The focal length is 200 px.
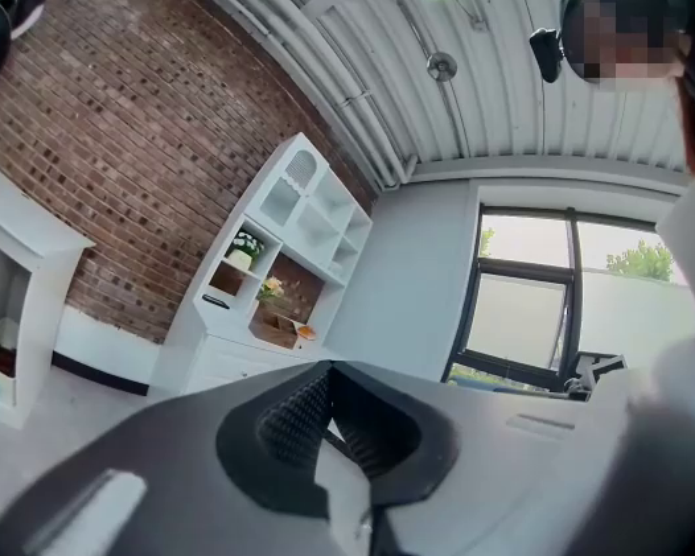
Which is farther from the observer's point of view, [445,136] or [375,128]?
[445,136]

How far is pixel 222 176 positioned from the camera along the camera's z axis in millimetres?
1034

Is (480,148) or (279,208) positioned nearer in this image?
(279,208)

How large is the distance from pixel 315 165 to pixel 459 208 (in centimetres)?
142.0

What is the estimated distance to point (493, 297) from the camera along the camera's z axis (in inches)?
64.03

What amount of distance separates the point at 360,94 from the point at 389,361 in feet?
7.01

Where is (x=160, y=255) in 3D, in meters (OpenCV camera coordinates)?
(-1.051, -0.113, 0.852)

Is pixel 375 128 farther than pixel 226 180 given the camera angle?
Yes

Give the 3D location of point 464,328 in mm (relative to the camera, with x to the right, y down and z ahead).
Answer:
(998, 435, 1577)

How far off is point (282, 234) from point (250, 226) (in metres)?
0.19

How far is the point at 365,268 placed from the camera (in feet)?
6.79

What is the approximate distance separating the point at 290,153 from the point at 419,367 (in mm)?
1706

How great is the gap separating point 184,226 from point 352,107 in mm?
1608

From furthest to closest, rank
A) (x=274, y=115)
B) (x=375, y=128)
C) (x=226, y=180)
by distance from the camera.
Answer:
1. (x=375, y=128)
2. (x=274, y=115)
3. (x=226, y=180)

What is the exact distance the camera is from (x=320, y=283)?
74.13 inches

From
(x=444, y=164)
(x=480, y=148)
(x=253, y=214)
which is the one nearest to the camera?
(x=253, y=214)

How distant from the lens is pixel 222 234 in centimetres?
96.8

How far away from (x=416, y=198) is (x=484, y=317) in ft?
4.59

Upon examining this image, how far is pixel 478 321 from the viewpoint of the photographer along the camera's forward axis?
162.1 centimetres

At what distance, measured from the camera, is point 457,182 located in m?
1.87

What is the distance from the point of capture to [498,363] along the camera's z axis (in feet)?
4.44

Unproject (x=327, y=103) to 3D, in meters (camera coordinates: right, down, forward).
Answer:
(-0.150, -1.494, 1.351)

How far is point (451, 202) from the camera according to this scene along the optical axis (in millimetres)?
1826
